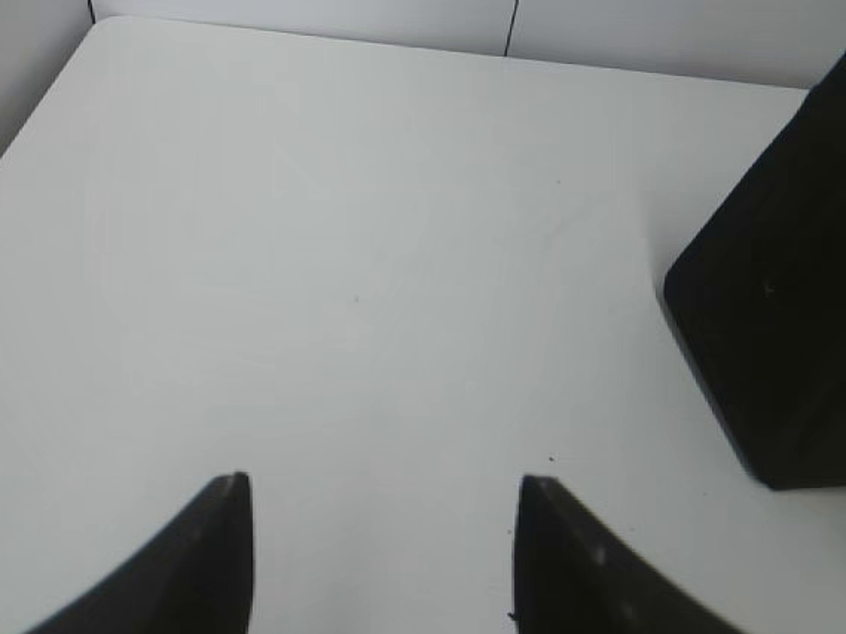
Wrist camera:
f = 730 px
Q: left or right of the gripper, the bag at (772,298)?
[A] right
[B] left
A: [A]
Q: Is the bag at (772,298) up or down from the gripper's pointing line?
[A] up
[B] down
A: [B]
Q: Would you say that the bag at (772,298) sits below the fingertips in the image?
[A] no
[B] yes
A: [A]
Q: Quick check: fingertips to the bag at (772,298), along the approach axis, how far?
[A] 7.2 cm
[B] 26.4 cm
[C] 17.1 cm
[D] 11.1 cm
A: [B]
